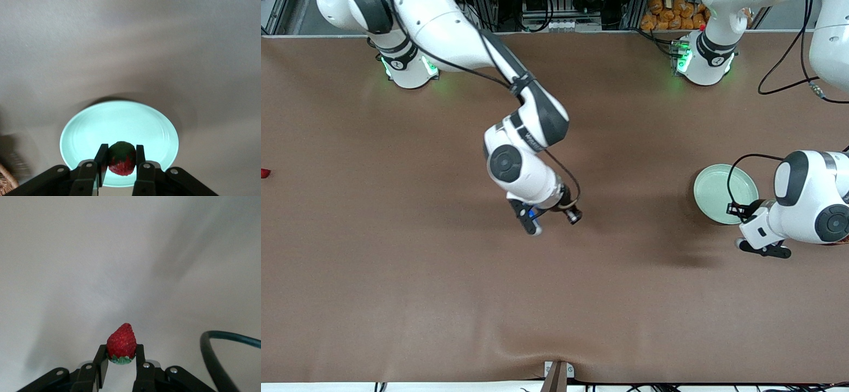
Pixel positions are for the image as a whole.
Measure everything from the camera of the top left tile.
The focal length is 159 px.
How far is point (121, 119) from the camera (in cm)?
25.9
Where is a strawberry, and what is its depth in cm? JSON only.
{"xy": [121, 160], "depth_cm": 14.8}
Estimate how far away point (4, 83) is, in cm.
22.4
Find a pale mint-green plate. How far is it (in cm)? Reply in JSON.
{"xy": [118, 122], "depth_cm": 26.3}
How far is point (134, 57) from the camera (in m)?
0.216
